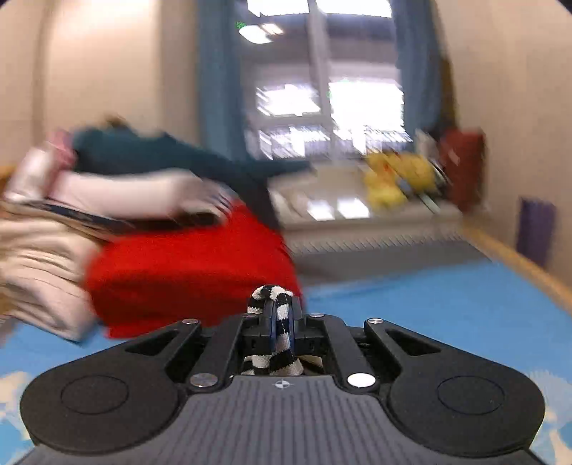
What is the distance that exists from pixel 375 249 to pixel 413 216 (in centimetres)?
26.4

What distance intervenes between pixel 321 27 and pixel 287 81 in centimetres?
53.6

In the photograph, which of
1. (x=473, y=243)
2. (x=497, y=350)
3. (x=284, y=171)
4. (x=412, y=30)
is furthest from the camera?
(x=412, y=30)

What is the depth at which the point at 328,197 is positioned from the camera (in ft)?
3.819

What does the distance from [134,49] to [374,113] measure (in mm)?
1620

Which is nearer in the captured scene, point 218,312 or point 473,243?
point 218,312

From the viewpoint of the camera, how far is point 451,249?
922 millimetres

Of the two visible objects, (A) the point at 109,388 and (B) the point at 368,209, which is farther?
(B) the point at 368,209

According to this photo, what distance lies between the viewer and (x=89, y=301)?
0.585 meters

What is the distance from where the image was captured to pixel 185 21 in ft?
3.613

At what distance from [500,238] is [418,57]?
127.8 cm

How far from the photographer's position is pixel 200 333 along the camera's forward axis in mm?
86

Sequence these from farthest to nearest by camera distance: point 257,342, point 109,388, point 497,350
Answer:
point 497,350
point 257,342
point 109,388

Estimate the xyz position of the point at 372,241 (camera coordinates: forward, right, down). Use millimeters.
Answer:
(1076, 377, 8)

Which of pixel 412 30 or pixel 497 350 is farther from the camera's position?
pixel 412 30

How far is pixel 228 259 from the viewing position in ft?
1.888

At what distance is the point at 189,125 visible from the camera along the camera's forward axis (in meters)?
1.296

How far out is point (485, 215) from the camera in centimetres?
104.1

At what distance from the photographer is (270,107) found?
1.776 metres

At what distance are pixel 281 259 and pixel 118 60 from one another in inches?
47.52

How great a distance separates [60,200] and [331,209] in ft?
3.352

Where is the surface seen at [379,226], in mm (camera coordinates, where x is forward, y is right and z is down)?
(1081, 412, -55)

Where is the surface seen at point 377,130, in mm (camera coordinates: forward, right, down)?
(1763, 696, -806)
